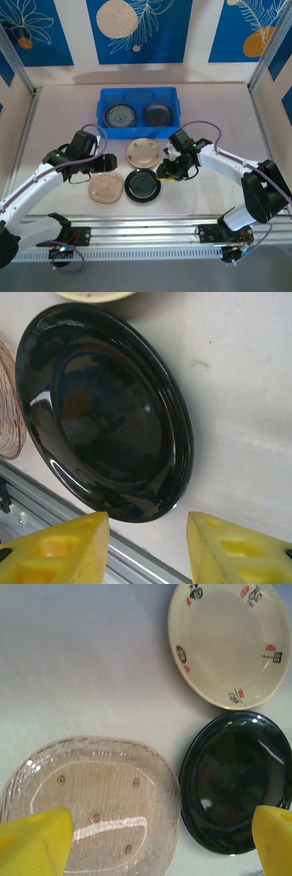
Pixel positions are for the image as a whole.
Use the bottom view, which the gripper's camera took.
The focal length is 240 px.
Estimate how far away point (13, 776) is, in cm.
18.5
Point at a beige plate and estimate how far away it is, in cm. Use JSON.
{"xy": [230, 642], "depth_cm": 25.5}
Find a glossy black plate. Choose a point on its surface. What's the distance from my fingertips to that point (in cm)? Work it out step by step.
Where the fingertips would meet: pixel (162, 818), depth ~ 9.4 cm
Glossy black plate: pixel (238, 780), depth ~ 25.6 cm
Forward = object depth - fingertip depth = 25.6 - 9.4 = 16.2 cm
Right of the fingertips ~ 8.5 cm
Down from the fingertips ~ 2.0 cm
Distance = sqrt(forward**2 + right**2 + down**2) = sqrt(16.2**2 + 8.5**2 + 2.0**2) = 18.4 cm
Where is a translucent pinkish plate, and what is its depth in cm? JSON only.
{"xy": [91, 803], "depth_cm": 20.7}
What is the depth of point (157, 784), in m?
0.227
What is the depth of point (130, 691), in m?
0.219
